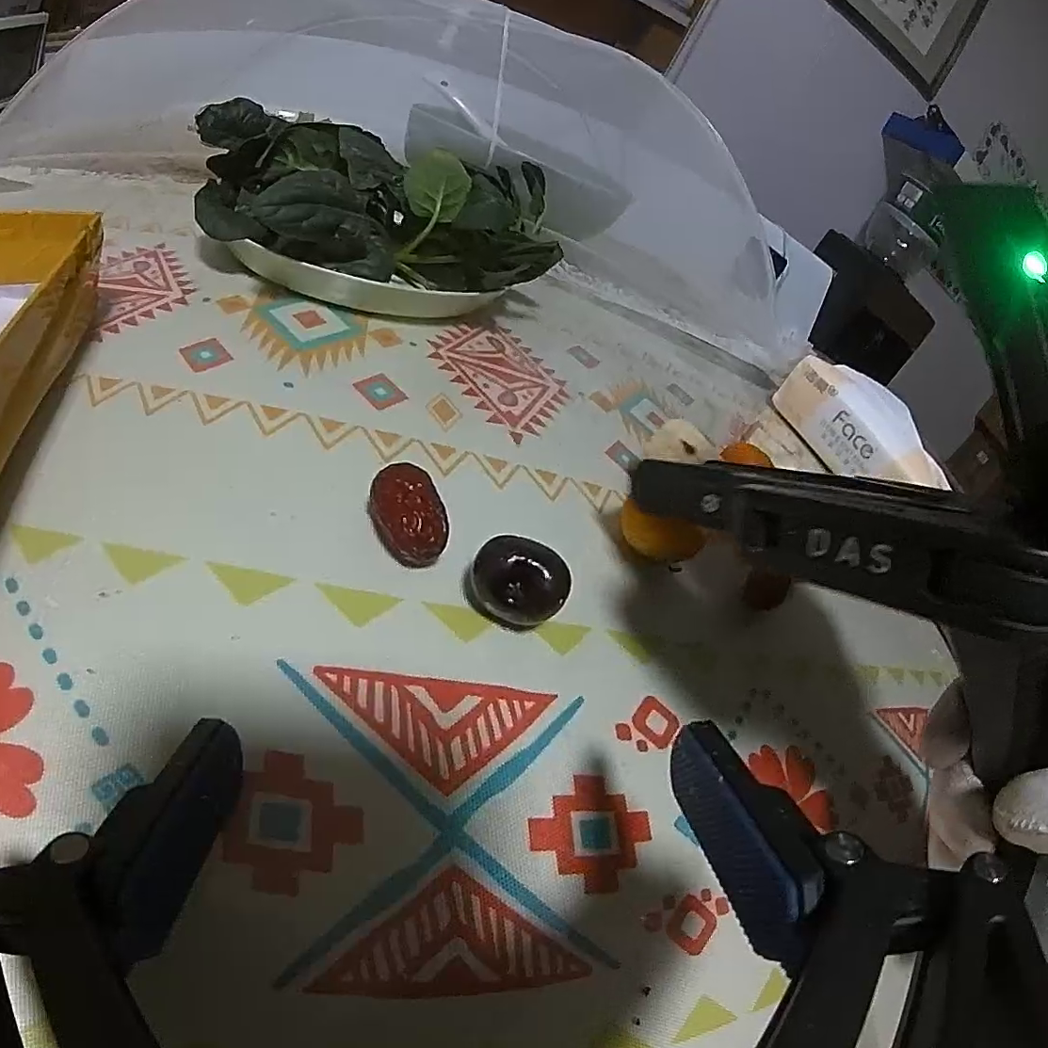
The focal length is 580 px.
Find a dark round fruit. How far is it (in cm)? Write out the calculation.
Pixel: (517, 578)
Opposite edges: (474, 560), (562, 604)
Span in pixels = √((562 − 474)² + (604 − 560)²) = 98 px
True span ≈ 2.8 cm
Depth = focal length × true span ÷ span in pixels = 580 × 2.8 ÷ 98 = 16.6 cm
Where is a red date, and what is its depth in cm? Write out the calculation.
Pixel: (407, 510)
Opposite edges: (388, 466), (430, 564)
Span in pixels = √((430 − 388)² + (564 − 466)²) = 107 px
True span ≈ 3.2 cm
Depth = focal length × true span ÷ span in pixels = 580 × 3.2 ÷ 107 = 17.3 cm
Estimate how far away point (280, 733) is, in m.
0.13
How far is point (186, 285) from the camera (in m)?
0.23
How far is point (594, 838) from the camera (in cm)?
13.7
